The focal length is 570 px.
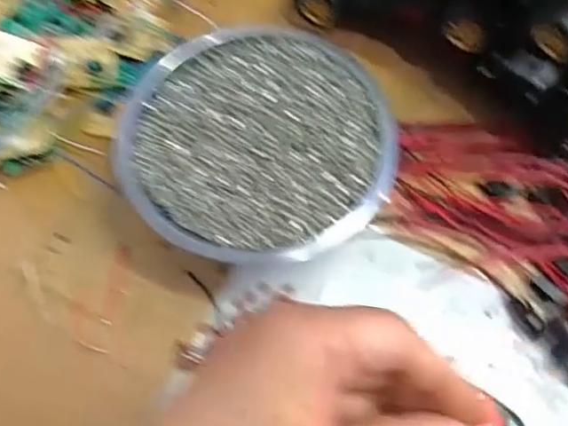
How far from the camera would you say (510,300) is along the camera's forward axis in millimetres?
314

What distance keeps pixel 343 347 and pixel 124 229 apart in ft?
0.67

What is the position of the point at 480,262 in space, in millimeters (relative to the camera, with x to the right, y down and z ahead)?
(111, 28, 323)

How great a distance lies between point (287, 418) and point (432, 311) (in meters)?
0.18

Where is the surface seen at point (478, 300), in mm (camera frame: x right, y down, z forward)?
(108, 48, 316)

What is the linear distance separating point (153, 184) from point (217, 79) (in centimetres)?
7.2

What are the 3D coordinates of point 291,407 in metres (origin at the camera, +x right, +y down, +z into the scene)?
(0.002, 0.054, 0.160)

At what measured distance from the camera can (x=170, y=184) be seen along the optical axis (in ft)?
0.99

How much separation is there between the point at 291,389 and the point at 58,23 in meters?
0.31

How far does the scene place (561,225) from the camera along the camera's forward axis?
0.32 metres

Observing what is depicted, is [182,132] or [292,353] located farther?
[182,132]

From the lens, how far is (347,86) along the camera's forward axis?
1.062 feet

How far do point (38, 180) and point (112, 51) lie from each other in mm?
93

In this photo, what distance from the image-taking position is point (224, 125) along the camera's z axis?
1.032ft

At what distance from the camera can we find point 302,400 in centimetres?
16.1

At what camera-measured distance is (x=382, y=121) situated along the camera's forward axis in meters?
0.31

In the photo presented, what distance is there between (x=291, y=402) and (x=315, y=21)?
28.1 centimetres

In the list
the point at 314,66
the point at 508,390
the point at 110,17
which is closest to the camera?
the point at 508,390

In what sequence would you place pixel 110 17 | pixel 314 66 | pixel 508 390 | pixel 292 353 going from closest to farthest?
pixel 292 353
pixel 508 390
pixel 314 66
pixel 110 17

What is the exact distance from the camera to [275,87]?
0.32 meters

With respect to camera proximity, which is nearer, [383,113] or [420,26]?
[383,113]

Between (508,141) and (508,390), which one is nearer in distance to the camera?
(508,390)

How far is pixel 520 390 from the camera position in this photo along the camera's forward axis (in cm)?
30.0
